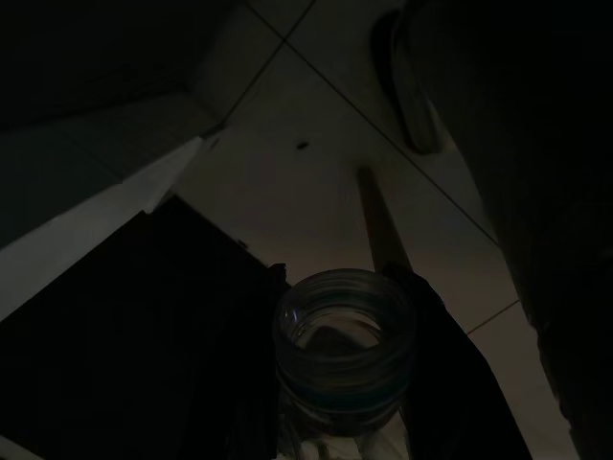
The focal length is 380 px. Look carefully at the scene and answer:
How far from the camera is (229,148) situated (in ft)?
2.033

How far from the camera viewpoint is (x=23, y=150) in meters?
0.270

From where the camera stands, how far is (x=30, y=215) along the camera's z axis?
0.237 meters

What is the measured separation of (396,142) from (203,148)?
287 mm

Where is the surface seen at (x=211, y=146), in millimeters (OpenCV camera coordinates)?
(-154, -125, 620)

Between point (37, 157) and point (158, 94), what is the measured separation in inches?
10.71

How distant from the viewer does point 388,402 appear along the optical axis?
0.232 ft

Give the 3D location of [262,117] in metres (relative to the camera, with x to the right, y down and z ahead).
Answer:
(-0.069, -0.164, 0.596)

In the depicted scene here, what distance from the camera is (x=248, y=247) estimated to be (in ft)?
2.276

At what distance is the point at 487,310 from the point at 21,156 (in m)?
0.679

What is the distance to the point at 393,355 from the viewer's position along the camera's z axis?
71mm

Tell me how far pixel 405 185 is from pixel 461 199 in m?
0.087

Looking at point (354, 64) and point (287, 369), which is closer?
point (287, 369)

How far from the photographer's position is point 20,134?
0.278m

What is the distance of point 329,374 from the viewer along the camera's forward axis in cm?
6.9

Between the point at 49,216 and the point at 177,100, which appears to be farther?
the point at 177,100

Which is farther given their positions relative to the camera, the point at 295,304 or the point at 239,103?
the point at 239,103

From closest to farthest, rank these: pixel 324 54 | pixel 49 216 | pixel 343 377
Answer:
1. pixel 343 377
2. pixel 49 216
3. pixel 324 54

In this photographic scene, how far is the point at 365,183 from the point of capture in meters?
0.573

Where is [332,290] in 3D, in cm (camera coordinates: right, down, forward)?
(0.6, 1.5, 8.8)

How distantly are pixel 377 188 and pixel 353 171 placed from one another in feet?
0.237

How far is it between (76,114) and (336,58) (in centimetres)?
34.8

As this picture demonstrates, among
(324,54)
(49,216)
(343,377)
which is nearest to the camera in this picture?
(343,377)
